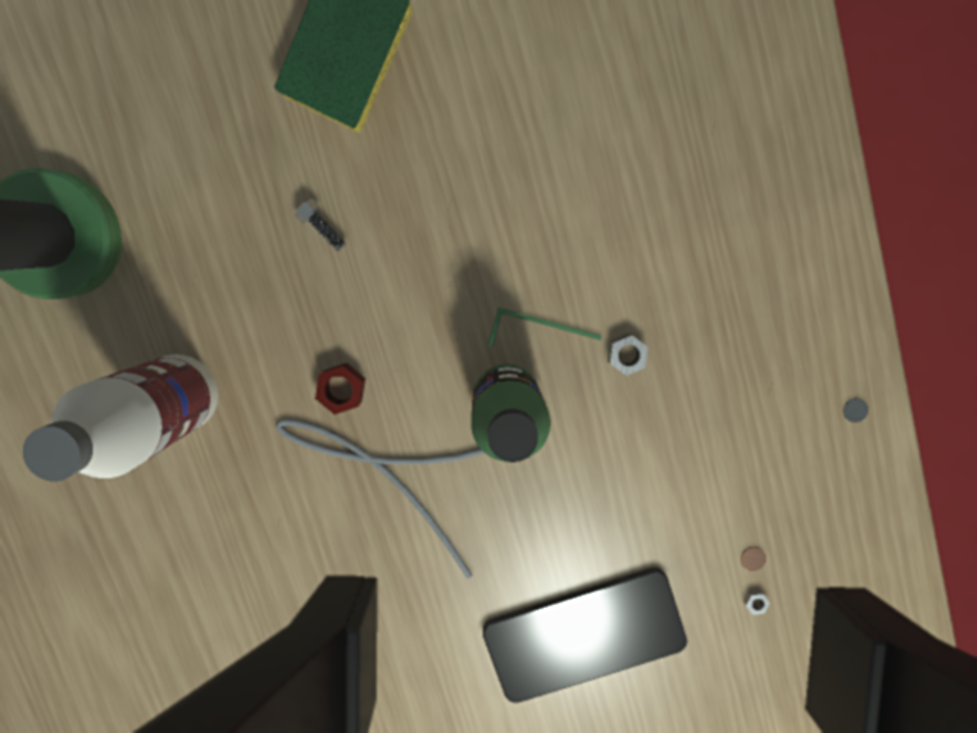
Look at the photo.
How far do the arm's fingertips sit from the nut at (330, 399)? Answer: approximately 0.415 metres
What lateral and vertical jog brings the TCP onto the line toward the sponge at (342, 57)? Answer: left 0.113 metres, up 0.206 metres
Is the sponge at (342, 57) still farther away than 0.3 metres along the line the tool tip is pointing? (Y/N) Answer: Y
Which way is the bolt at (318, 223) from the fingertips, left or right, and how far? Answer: left 0.136 metres
